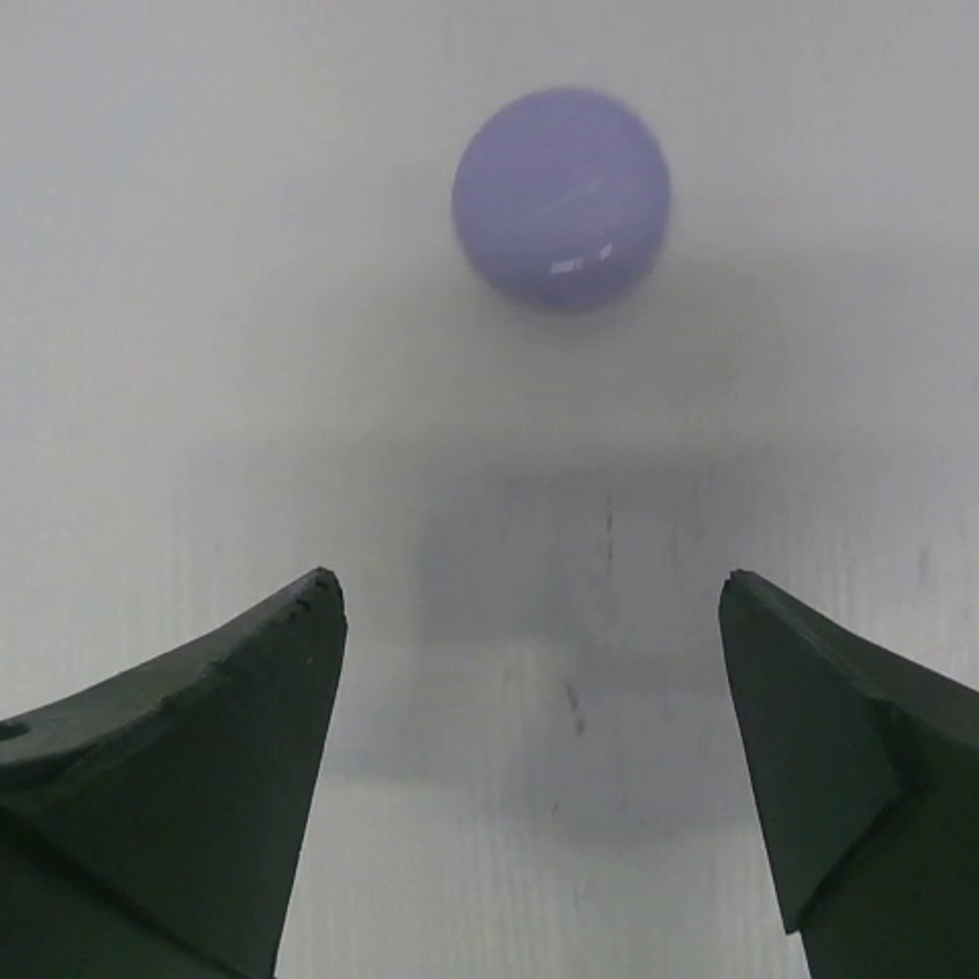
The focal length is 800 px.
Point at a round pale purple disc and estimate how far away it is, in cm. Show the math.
Location: (559, 196)
Endpoints: (451, 198), (670, 198)
Apparent size = 670 − 451 = 219 px
Real size ≈ 5.1 cm
Depth = focal length × real size ÷ apparent size = 800 × 5.1 ÷ 219 = 18.6 cm
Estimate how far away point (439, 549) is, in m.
0.194
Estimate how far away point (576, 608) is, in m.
0.189
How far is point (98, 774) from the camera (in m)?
0.066
